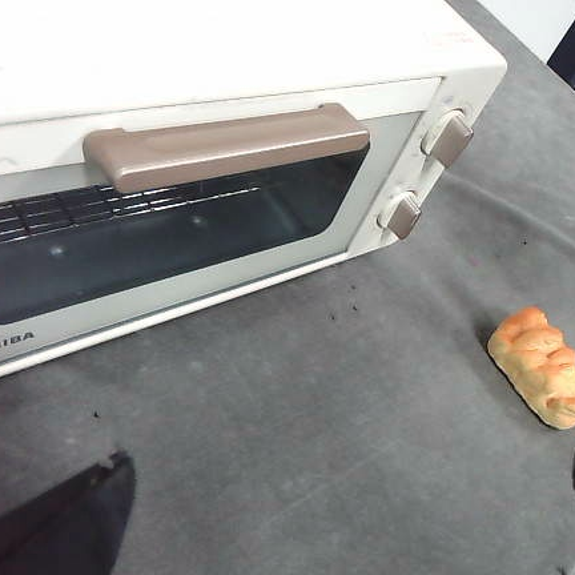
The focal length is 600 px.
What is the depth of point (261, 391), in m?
0.421
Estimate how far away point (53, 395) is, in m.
0.363
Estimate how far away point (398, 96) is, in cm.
34.9
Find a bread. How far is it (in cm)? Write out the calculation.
Position in the image: (561, 389)
Edge pixels: (518, 393), (573, 349)
Size in pixels = √((573 − 518)² + (393 − 349)²) = 70 px
Actual size ≈ 5.9 cm
Distance = focal length × actual size / size in pixels = 600 × 5.9 / 70 = 50.6 cm
